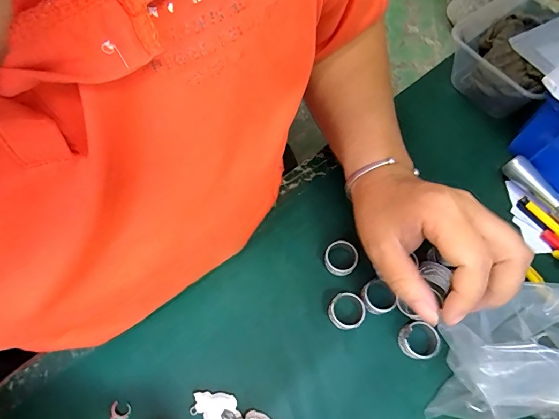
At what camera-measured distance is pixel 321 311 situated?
30.1 centimetres

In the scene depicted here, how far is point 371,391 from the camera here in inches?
10.81

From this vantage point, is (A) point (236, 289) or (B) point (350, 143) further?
(A) point (236, 289)

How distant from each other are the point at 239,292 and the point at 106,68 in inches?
8.44

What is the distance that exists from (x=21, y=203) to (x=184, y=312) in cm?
16.7

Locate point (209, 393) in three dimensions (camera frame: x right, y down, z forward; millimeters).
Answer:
(-53, 141, 273)

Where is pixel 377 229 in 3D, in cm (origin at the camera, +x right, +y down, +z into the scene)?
(6.4, 1.3, 23.4)

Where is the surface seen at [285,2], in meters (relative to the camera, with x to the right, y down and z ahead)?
(0.003, -0.100, 0.172)

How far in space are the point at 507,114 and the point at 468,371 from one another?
26.8cm

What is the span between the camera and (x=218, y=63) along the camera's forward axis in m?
0.162

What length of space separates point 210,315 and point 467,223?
0.207 m

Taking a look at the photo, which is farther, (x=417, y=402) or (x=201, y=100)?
(x=417, y=402)

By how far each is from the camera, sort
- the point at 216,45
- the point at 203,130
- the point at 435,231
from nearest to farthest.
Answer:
the point at 216,45 → the point at 203,130 → the point at 435,231

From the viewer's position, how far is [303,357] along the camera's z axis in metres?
0.285

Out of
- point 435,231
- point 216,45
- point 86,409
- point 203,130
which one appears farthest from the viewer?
point 86,409

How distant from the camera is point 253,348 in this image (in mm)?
290

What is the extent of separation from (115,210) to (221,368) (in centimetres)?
16.6

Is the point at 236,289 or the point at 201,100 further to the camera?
the point at 236,289

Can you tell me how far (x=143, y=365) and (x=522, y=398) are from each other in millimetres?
264

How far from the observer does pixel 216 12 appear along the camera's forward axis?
0.495 ft

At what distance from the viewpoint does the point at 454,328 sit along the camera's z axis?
25.0 cm

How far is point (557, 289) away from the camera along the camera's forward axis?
0.249m

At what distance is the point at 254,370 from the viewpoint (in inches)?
11.14
